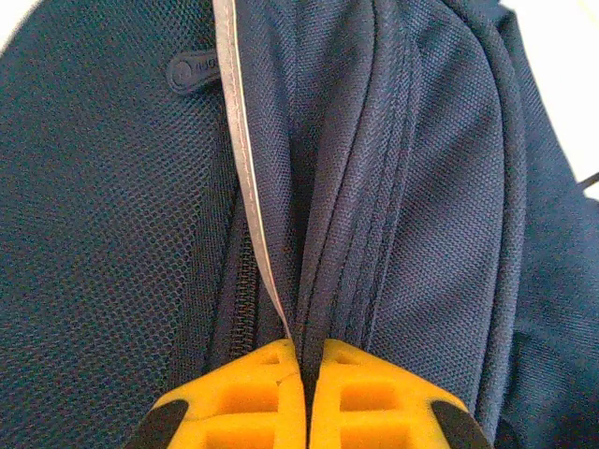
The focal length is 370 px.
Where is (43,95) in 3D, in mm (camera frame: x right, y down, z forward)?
(-84, -43, 121)

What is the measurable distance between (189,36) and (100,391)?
0.11 m

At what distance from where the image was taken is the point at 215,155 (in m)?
0.11

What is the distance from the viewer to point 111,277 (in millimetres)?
106

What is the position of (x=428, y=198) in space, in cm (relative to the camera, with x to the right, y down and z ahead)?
(3.5, -0.7, 9.9)

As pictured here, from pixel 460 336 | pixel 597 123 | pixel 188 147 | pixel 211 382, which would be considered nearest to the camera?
pixel 211 382

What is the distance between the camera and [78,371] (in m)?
0.10

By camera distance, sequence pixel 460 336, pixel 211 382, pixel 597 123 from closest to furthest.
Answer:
pixel 211 382 → pixel 460 336 → pixel 597 123

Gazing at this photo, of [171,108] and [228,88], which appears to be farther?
[171,108]

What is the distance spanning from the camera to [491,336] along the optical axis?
9.5 centimetres

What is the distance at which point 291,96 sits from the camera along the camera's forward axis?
108 millimetres

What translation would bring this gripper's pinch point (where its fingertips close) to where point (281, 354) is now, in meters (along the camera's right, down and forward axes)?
(-0.005, -0.006, -0.011)

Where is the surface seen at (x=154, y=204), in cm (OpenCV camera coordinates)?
(-4.2, -0.7, 10.9)

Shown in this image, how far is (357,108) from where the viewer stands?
93mm

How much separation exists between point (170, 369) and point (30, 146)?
8.5cm

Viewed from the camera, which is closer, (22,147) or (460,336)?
(460,336)

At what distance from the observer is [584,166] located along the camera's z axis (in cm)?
16.9

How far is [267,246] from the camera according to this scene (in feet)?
0.30

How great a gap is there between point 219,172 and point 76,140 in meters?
0.05

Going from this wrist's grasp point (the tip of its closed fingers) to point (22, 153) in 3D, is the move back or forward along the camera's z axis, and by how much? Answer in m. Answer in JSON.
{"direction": "forward", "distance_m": 0.024}

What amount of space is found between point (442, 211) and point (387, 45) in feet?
0.15

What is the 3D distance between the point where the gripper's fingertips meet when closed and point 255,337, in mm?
14

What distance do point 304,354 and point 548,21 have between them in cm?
20.0

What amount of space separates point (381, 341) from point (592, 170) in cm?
14.7

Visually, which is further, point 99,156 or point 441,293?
point 99,156

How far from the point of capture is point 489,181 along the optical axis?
0.322 ft

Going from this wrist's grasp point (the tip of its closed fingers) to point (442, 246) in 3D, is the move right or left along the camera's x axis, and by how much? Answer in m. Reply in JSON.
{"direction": "right", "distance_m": 0.036}
